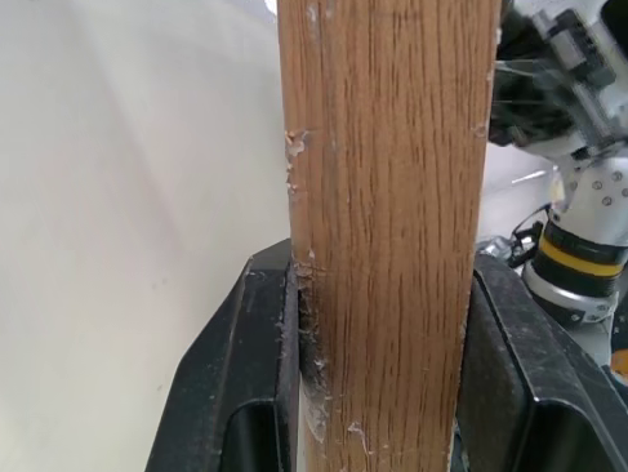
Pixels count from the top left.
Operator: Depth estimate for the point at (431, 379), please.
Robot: The z-distance from the camera to the point at (431, 379) is 8.1 centimetres.
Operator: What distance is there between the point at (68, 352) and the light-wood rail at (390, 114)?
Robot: The direct distance between the point at (68, 352) and the light-wood rail at (390, 114) works out to 14.5 centimetres.
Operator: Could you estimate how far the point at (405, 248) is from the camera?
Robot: In camera coordinates, the point at (405, 248) has a depth of 7.3 centimetres.
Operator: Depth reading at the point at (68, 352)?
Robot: From the viewpoint of this photo, the point at (68, 352) is 16.8 centimetres away.
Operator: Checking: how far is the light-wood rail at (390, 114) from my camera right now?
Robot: From the lens, the light-wood rail at (390, 114) is about 6.9 centimetres away.
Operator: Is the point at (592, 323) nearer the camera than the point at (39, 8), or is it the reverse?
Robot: When the point at (592, 323) and the point at (39, 8) are compared by distance to the camera, the closer is the point at (39, 8).
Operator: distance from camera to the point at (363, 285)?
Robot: The distance from the camera to the point at (363, 285) is 7.6 centimetres.
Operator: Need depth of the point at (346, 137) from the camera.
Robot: The point at (346, 137) appears at a camera distance of 7.0 centimetres.
